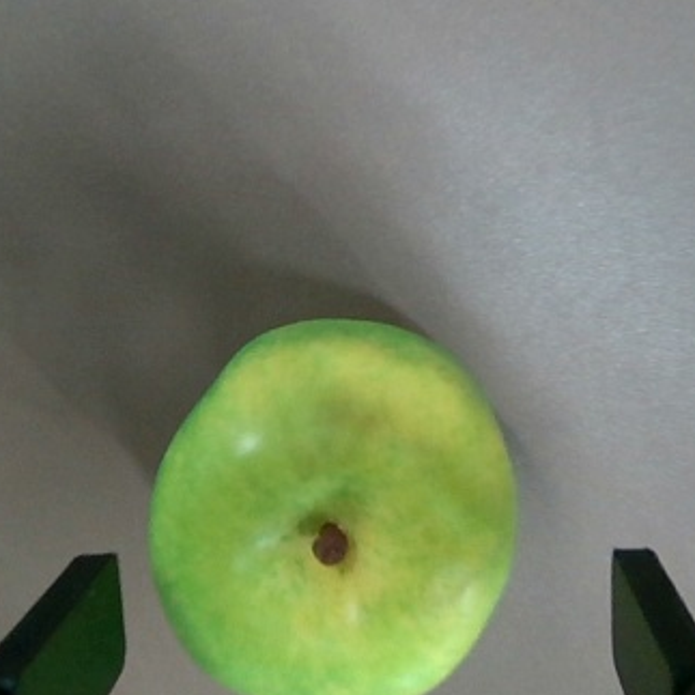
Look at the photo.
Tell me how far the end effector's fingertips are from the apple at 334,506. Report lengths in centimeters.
2.7 centimeters.
